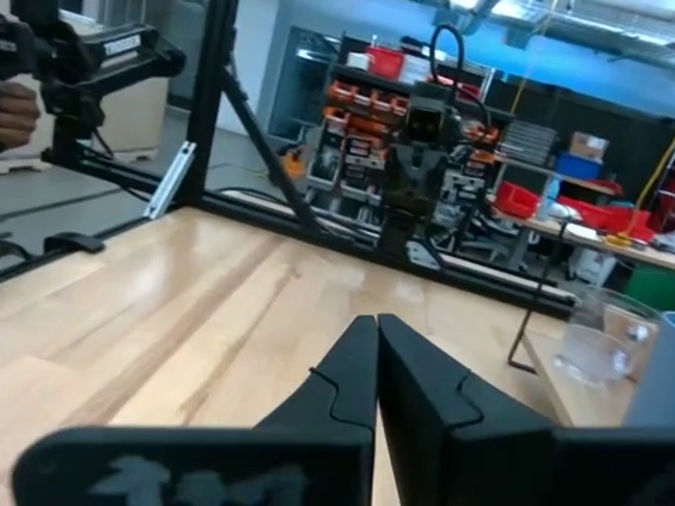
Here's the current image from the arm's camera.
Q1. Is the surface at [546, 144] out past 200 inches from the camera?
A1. No

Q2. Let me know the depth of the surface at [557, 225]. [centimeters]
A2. 227.5

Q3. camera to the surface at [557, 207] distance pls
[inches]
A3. 91.2

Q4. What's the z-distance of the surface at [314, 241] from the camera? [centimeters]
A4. 76.6

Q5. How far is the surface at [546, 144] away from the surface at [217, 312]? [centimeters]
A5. 407.9

